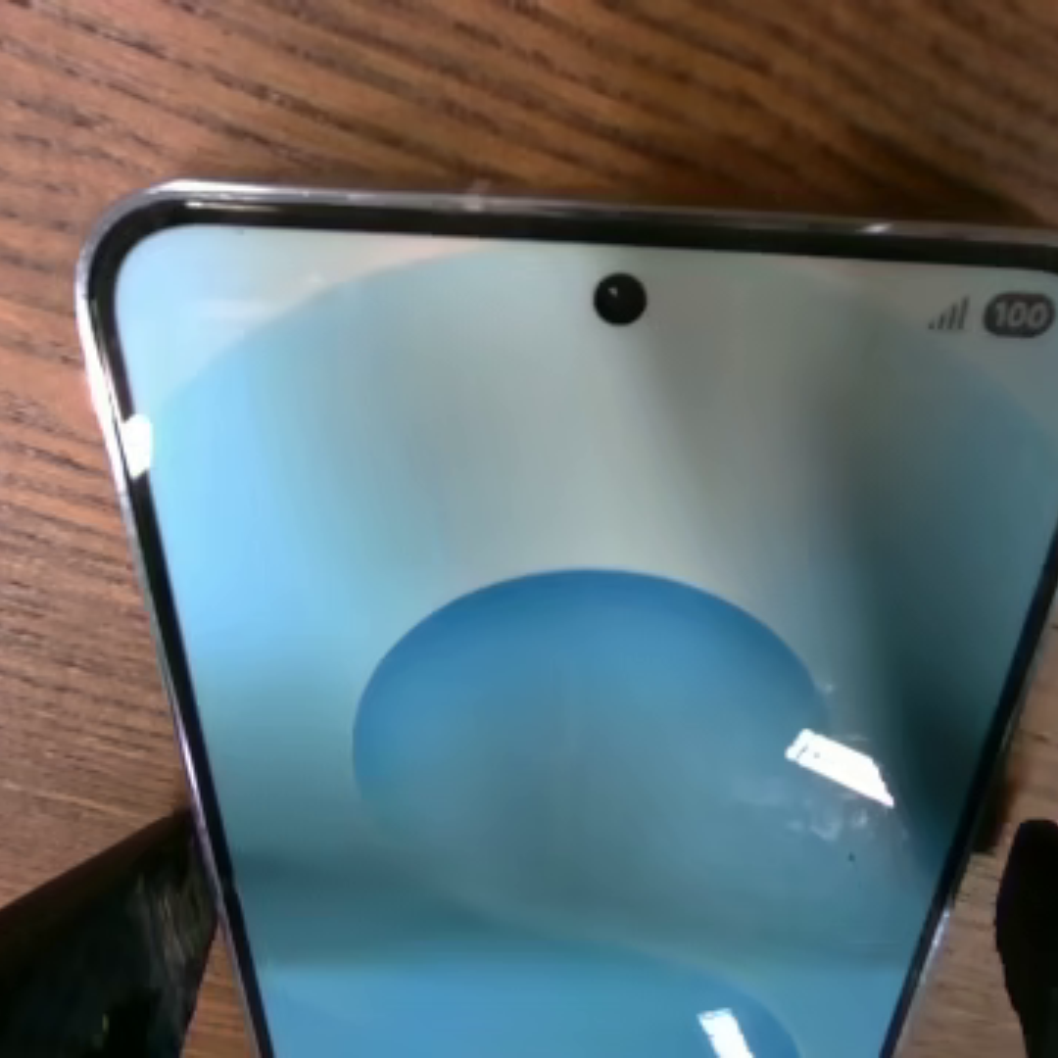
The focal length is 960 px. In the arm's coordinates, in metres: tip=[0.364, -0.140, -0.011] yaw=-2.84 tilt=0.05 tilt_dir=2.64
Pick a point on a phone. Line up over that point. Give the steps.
Phone: pixel (609, 483)
Where the gripper would land: (611, 868)
Error right in the image ≈ -0.001 m
Error up in the image ≈ 0.045 m
Image right, in the arm's axes = (cos(yaw), sin(yaw)) = (cos(-2.84), sin(-2.84)) = (-0.955, -0.297)
Image up, in the arm's axes = (-sin(yaw), cos(yaw)) = (0.297, -0.955)
Move = error right × image right + error up × image up = -0.001 × (-0.955, -0.297) + 0.045 × (0.297, -0.955) = (0.014, -0.043) m
Target = tip + move = (0.364, -0.140) + (0.014, -0.043) = (0.378, -0.183) m
Distance to move = √(0.014² + (-0.043)²) = 0.045 m
Lined up before the move (within 0.02 m)? 0.045 ≥ 0.02, so no
